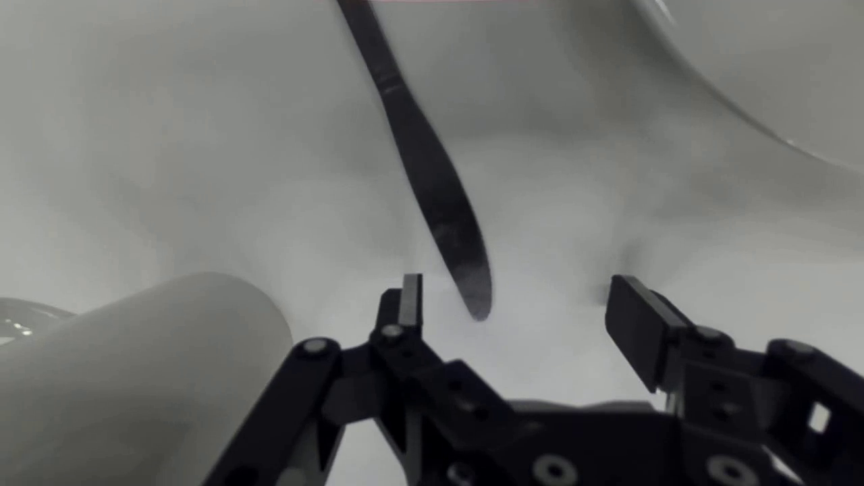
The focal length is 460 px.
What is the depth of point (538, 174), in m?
0.158
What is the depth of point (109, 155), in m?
0.175
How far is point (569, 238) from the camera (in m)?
0.164
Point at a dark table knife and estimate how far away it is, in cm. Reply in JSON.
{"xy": [433, 169], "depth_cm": 16.1}
